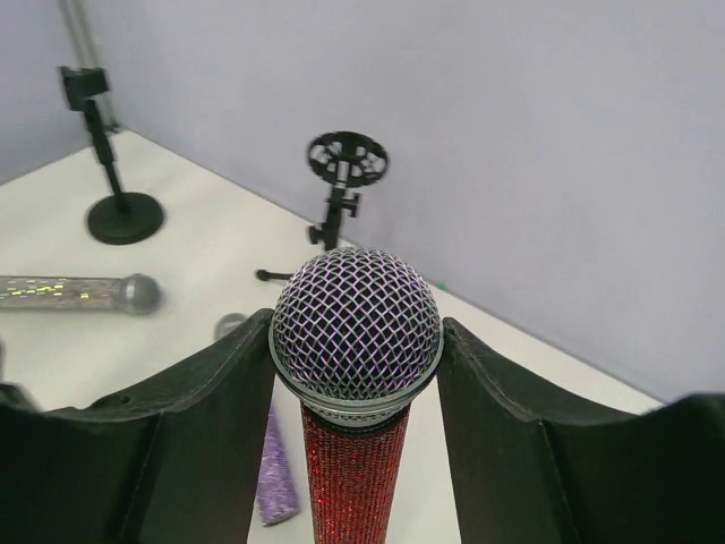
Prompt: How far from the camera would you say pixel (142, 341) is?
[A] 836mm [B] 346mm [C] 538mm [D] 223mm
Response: C

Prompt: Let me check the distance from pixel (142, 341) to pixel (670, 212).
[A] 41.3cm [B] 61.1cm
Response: B

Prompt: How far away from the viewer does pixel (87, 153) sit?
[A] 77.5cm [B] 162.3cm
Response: A

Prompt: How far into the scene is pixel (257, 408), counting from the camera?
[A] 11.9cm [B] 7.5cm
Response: A

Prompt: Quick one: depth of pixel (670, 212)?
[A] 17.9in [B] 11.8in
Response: A

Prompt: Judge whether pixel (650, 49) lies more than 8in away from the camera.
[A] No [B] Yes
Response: B

